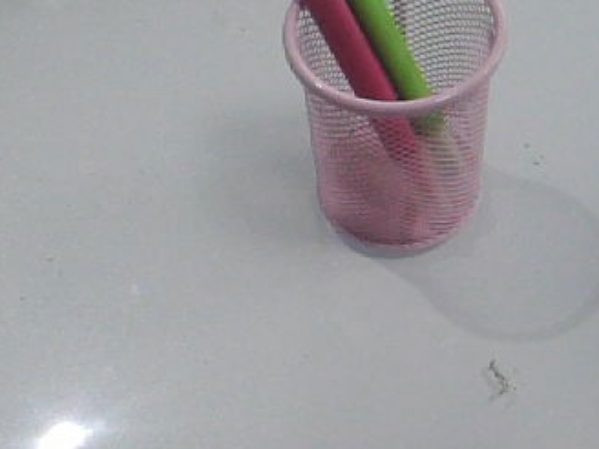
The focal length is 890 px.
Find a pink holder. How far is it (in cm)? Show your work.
Position in the image: (397, 165)
Opposite edges: (311, 124), (487, 84)
Size in pixels = sqrt((487 - 311)**2 + (124 - 84)**2) = 180 px
True size ~ 7.4 cm
Depth = focal length * true size / size in pixels = 890 * 7.4 / 180 = 36.6 cm
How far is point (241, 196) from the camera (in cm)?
44.0
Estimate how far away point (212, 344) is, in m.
0.399
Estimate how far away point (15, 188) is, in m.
0.446
